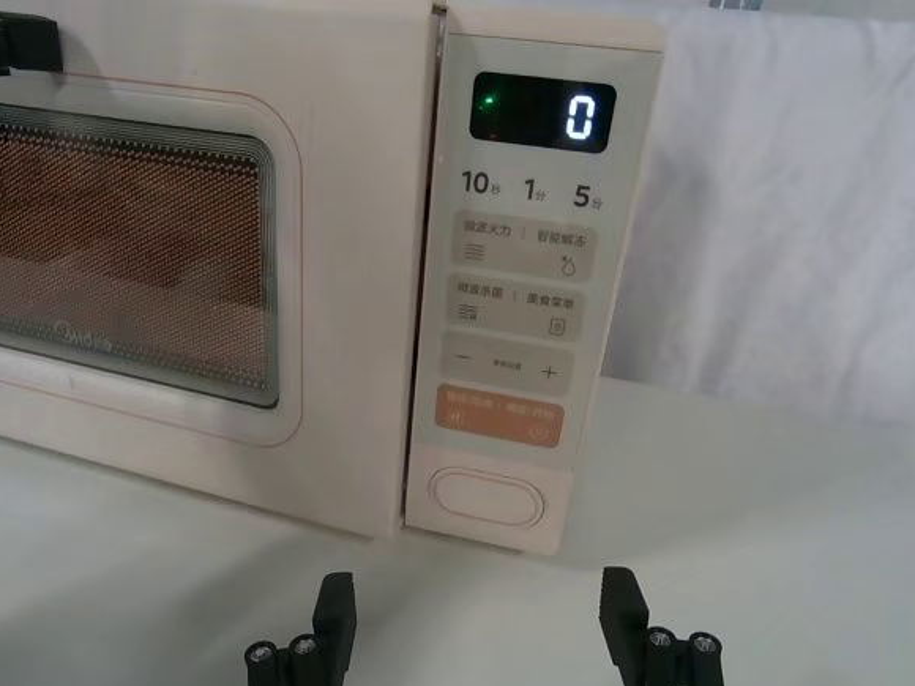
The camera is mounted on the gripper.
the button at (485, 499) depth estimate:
30.9 centimeters
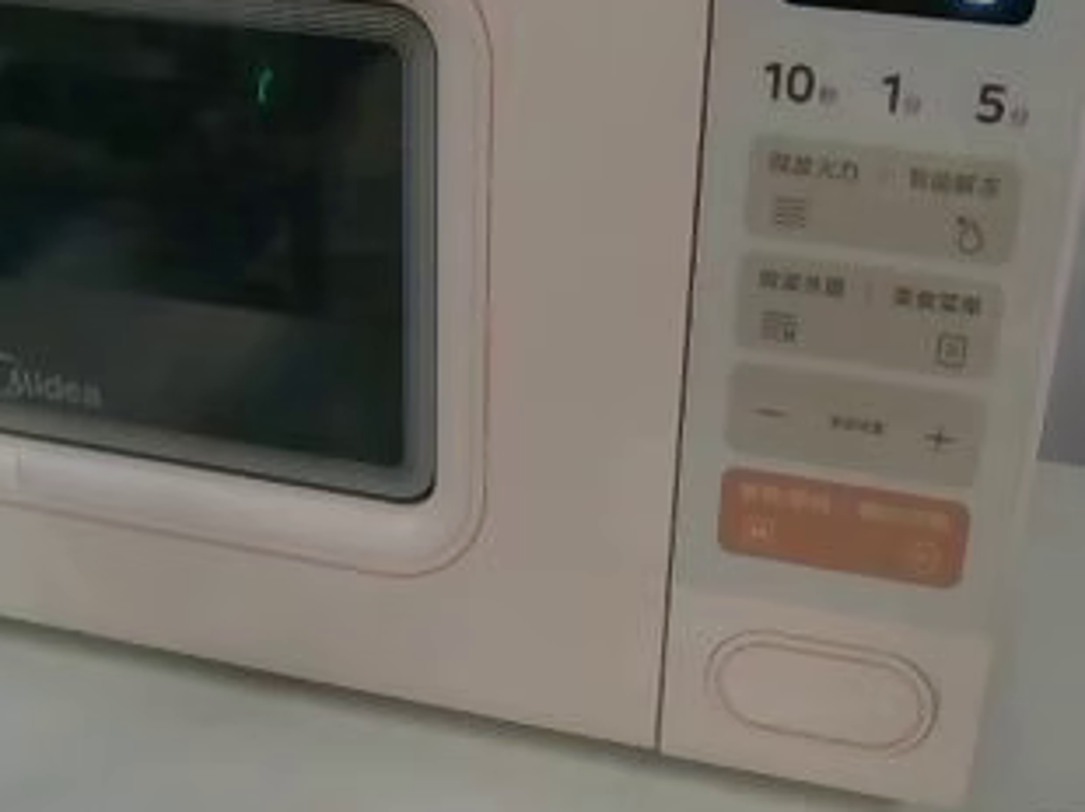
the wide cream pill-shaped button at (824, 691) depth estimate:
34.6 centimeters
